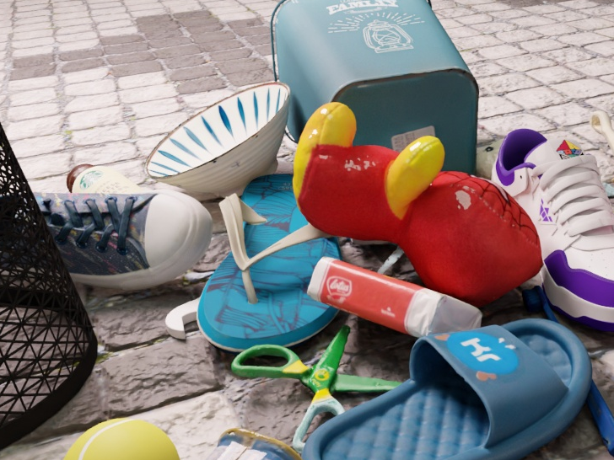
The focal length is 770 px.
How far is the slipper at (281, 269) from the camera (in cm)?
68.5
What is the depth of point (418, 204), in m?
0.58
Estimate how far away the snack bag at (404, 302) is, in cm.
58.1
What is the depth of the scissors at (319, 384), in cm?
53.6
